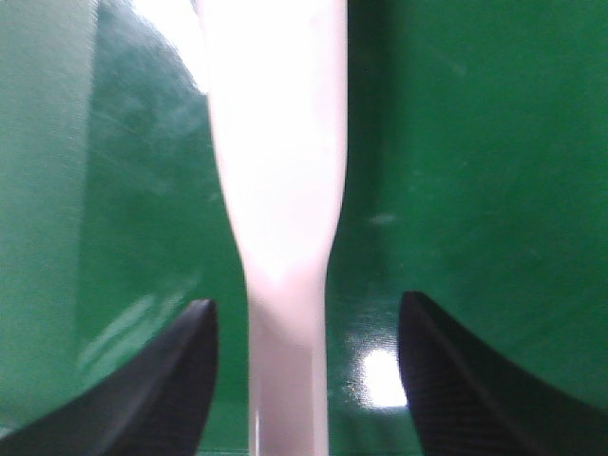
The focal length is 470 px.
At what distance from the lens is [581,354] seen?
213 mm

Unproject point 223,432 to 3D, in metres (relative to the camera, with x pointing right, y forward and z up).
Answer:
(-0.040, 0.233, -0.109)

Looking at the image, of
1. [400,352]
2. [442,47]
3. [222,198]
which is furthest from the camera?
[222,198]

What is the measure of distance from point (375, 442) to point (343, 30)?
0.19m

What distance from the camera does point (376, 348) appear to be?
215 millimetres

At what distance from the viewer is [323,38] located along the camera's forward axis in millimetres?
124

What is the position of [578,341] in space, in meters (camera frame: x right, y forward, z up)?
(0.122, 0.212, -0.058)

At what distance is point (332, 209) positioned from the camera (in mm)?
134

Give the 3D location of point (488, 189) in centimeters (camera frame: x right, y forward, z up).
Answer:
(7.6, 19.4, 0.9)

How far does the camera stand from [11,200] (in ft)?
0.67

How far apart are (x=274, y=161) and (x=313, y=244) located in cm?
2.6

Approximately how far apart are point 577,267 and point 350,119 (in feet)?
0.38

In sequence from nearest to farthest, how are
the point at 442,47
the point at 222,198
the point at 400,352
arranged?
the point at 400,352
the point at 442,47
the point at 222,198

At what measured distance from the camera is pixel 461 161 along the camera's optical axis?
0.19 metres

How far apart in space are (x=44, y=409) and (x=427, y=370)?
0.21m

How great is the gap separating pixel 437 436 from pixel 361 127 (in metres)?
0.12

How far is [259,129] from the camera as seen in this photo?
12.8cm

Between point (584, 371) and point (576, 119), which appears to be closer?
point (576, 119)

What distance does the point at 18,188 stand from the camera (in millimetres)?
202

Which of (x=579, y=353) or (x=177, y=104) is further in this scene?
(x=579, y=353)

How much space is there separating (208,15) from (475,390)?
0.351ft

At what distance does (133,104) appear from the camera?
191 millimetres

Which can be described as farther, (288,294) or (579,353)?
(579,353)
